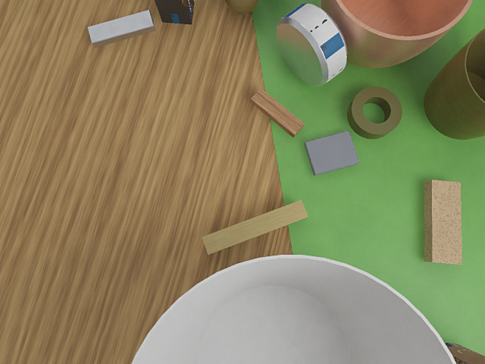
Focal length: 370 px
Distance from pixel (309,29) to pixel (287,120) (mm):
101
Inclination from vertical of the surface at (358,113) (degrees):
90
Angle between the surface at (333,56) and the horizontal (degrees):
49
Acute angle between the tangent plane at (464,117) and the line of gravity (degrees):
2
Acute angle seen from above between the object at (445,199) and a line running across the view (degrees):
85
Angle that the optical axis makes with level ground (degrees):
80
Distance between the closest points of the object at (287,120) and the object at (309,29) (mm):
40
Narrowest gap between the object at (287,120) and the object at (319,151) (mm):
14
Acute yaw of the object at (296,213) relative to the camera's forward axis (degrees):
69
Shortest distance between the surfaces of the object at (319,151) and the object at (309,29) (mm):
57
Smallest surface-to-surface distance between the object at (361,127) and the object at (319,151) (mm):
8
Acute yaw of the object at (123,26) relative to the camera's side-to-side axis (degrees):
18
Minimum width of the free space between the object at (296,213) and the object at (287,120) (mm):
76
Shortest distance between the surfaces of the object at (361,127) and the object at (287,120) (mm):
54
